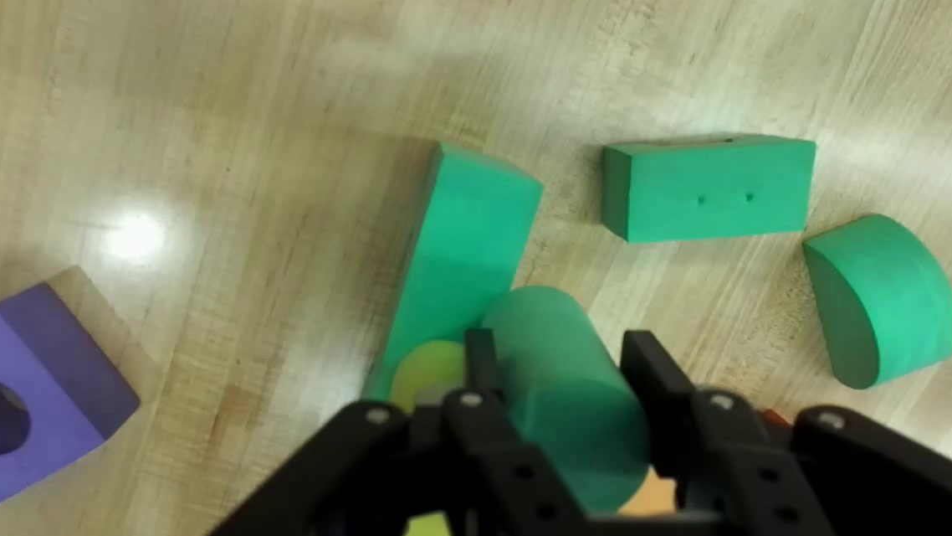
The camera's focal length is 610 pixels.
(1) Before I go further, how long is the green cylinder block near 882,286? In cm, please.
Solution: 7.3 cm
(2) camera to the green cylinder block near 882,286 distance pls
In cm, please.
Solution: 26.9 cm
